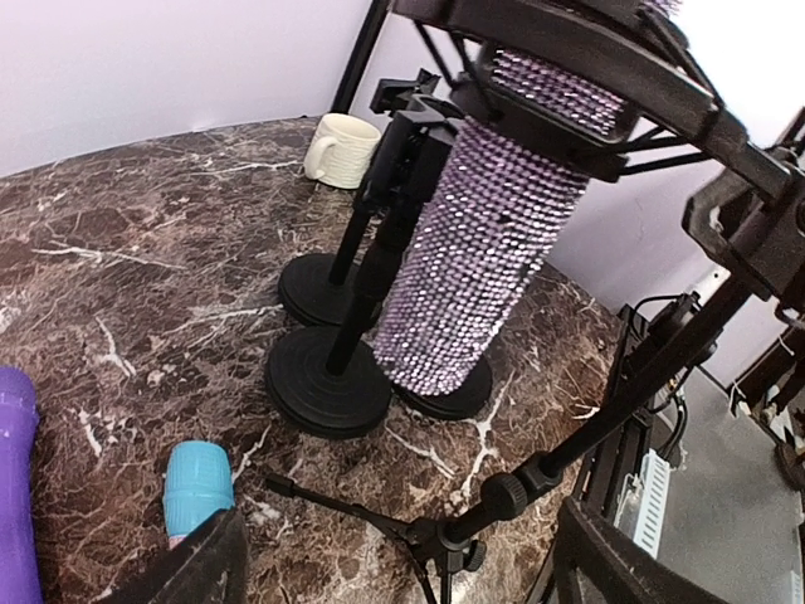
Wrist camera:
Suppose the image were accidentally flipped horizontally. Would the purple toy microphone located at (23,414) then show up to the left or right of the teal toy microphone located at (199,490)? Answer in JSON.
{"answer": "right"}
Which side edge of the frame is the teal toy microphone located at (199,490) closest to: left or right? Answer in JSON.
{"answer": "left"}
